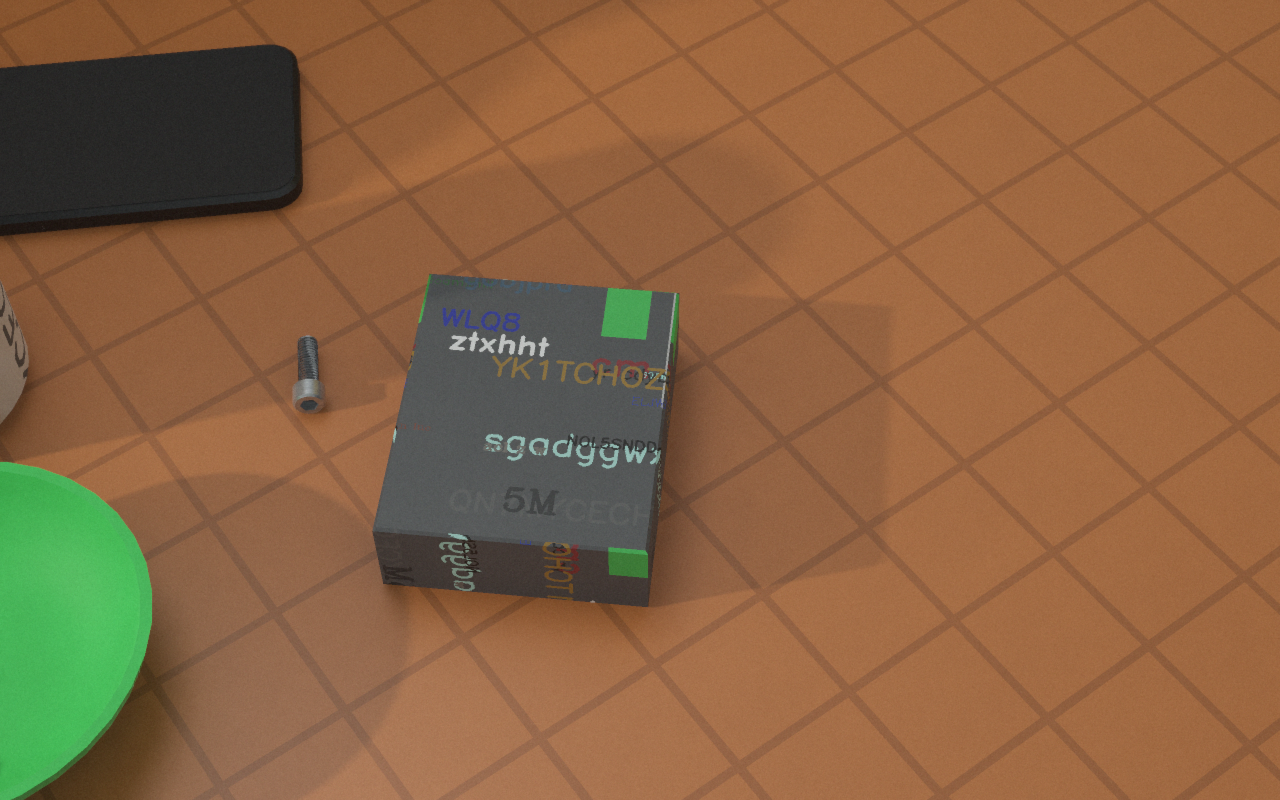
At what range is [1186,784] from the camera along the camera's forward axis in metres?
0.485

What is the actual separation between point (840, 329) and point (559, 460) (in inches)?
4.25

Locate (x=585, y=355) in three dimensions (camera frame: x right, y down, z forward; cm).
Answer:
(-1.5, -1.2, 53.2)

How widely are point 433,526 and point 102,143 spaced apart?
195 mm

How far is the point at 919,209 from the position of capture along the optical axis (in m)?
0.602

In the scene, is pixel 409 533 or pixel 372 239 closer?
pixel 409 533

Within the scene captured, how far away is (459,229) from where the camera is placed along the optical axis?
59.7 centimetres

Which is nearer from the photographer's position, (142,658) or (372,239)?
(142,658)

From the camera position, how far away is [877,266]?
58.8 centimetres

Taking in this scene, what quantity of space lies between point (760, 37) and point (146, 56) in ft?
0.664

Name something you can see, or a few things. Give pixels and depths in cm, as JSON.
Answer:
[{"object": "bolt", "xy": [308, 378], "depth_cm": 55.4}]

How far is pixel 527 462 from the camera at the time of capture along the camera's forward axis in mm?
511

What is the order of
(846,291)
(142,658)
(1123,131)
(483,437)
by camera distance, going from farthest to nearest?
(1123,131) > (846,291) > (483,437) > (142,658)

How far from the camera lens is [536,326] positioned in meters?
0.539

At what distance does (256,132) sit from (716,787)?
0.859ft

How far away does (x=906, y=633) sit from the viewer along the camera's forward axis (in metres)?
0.511

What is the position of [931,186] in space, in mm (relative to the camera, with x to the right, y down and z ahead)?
(91, -67, 607)

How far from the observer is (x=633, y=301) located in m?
0.544
